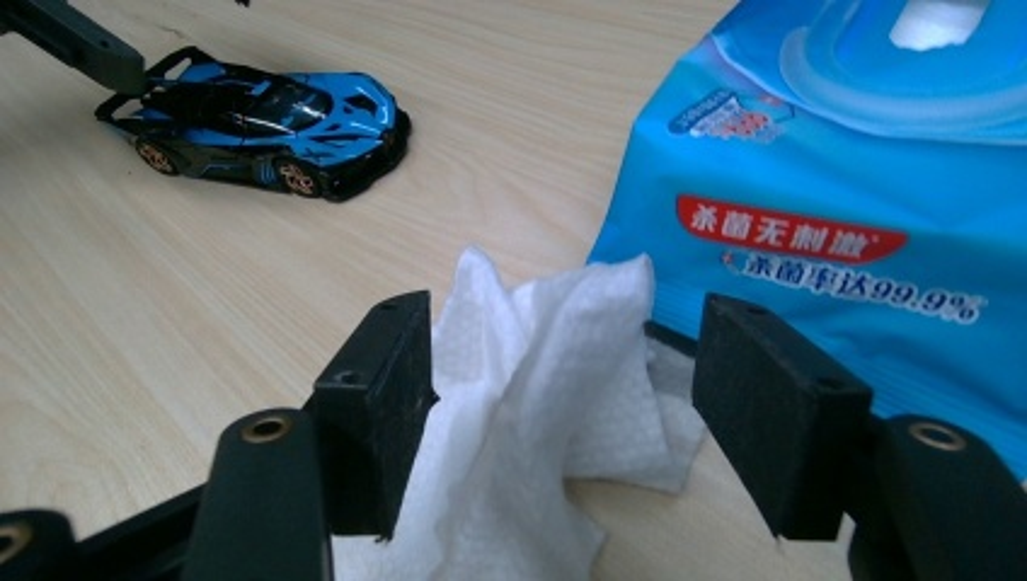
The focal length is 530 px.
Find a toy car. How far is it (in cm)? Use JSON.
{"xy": [301, 134], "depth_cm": 23.6}
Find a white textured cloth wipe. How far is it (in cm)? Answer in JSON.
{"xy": [551, 412], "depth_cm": 11.8}
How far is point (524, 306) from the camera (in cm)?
14.6
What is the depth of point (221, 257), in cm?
22.3
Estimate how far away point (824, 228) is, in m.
0.120
